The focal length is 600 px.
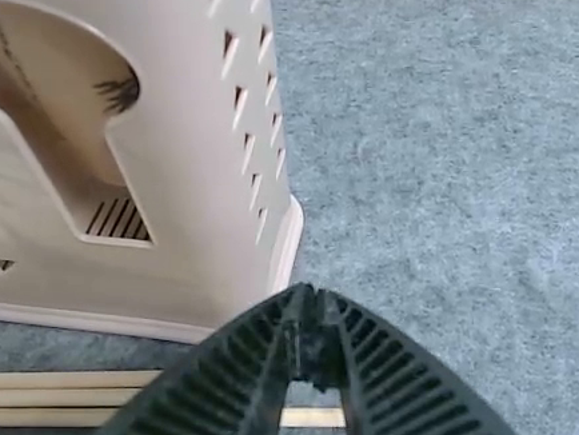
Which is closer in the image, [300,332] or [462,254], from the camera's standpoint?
[300,332]

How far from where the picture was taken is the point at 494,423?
84mm

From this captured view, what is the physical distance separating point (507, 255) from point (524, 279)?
12mm

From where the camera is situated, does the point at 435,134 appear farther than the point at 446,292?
Yes

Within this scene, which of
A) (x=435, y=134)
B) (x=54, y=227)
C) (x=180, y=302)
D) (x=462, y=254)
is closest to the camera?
(x=54, y=227)

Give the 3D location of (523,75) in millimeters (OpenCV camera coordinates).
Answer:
(119, -72, 293)

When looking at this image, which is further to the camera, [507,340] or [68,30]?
[507,340]

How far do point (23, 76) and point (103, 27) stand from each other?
3.4cm

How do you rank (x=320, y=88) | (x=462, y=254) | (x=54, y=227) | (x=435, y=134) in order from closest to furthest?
(x=54, y=227) < (x=462, y=254) < (x=435, y=134) < (x=320, y=88)

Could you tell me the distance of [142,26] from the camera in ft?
0.374

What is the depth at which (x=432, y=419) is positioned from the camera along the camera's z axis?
0.086 m

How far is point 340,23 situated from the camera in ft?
1.093

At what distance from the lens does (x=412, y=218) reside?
241mm

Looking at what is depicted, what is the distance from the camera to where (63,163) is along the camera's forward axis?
16.0cm

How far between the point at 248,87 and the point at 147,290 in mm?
76

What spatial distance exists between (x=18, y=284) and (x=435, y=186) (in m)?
0.160

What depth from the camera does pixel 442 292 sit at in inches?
8.59

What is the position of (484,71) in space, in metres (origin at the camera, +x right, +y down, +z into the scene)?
(0.100, -0.075, 0.297)

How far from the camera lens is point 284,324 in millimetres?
114

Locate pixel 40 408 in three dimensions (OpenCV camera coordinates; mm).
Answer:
(-77, 60, 203)

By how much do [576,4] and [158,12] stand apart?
29.9 centimetres

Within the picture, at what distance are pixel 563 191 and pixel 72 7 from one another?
20.5cm

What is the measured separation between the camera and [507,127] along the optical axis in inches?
10.63
